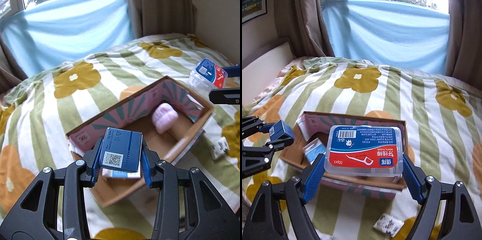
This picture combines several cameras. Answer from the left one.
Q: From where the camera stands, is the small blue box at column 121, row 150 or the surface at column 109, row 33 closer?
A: the small blue box at column 121, row 150
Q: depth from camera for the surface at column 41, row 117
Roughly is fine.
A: around 35 cm
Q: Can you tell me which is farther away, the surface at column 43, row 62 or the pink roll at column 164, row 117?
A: the surface at column 43, row 62
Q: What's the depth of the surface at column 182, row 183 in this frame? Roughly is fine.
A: around 6 cm
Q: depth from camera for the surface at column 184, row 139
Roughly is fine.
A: around 21 cm
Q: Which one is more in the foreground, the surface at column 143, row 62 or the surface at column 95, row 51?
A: the surface at column 143, row 62
